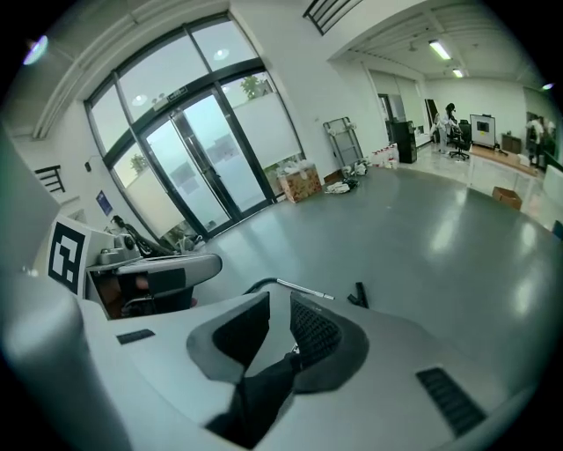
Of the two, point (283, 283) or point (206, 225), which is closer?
point (283, 283)

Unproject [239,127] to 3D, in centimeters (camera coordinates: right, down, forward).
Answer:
(-68.8, -169.1, 183.9)

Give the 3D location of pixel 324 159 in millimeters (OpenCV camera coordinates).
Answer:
(814, -1307, 2279)

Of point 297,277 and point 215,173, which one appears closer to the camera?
point 297,277

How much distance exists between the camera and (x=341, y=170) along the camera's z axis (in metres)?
2.317

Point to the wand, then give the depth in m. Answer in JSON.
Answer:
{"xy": [303, 289], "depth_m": 0.924}

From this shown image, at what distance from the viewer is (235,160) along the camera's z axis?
82.22 inches

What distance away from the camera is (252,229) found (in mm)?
2103

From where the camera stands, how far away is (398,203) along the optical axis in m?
1.210

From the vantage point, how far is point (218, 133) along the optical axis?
1.806m

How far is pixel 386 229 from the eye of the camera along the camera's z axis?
1033mm

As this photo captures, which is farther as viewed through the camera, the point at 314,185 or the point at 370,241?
the point at 314,185

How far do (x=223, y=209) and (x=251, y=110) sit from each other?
1.851 meters

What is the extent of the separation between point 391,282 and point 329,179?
2223 millimetres

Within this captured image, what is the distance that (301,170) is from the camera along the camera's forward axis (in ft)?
6.745

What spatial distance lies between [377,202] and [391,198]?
0.627 ft

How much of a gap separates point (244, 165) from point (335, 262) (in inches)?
83.30

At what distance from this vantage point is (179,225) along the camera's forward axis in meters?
2.255
